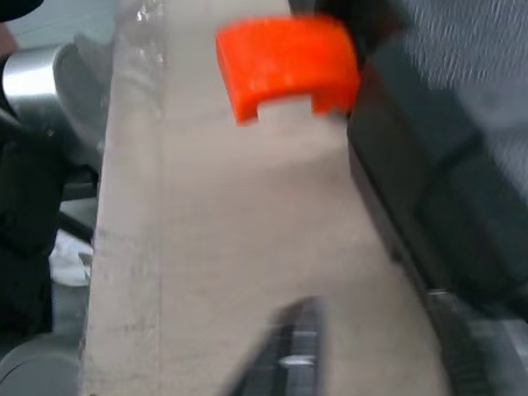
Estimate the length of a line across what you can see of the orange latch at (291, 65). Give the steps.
True size ~ 3.6 cm
Edges: (223, 74), (356, 58)
Apparent size = sqrt((356 - 223)**2 + (74 - 58)**2) = 134 px
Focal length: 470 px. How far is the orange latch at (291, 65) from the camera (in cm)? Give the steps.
Depth = focal length * true size / apparent size = 470 * 3.6 / 134 = 12.6 cm
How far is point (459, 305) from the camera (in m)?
0.08
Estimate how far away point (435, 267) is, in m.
0.10
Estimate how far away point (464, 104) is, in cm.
9.2
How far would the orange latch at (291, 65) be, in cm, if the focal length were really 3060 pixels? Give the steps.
Depth = focal length * true size / apparent size = 3060 * 3.6 / 134 = 82.2 cm
